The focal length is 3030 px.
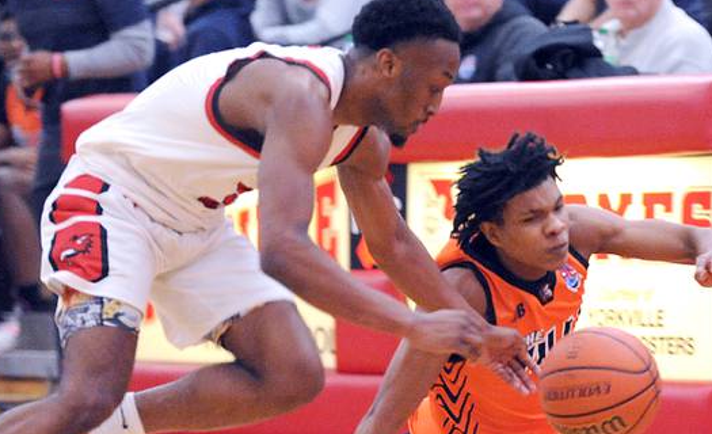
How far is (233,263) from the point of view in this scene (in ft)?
28.5

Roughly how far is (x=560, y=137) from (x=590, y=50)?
0.77m

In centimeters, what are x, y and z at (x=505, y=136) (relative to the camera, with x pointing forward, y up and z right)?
(1227, 33, 60)

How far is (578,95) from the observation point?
12.0 m

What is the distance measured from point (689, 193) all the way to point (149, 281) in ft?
12.6

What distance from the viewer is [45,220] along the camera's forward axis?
27.6 ft

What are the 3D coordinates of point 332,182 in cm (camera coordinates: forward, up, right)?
(1326, 15, -10)

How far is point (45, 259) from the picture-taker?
8264 mm

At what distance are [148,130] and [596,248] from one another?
1.37 metres

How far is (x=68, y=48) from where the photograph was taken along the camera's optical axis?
49.5 feet

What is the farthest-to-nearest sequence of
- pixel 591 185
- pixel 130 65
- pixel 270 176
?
pixel 130 65, pixel 591 185, pixel 270 176

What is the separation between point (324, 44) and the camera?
1624 centimetres

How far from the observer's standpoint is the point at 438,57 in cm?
787

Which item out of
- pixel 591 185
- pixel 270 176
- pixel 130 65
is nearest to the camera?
pixel 270 176

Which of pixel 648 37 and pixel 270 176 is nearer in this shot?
pixel 270 176

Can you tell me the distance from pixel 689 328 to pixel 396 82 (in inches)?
160

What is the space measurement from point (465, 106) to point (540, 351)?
3905 millimetres

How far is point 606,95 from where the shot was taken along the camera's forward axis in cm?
1191

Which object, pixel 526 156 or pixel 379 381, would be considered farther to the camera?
pixel 379 381

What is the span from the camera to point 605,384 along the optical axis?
7.85 metres

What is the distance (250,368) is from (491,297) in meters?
0.71

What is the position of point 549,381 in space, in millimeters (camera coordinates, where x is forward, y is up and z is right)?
(7907, -431, 507)

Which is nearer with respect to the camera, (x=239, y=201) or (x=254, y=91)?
(x=254, y=91)
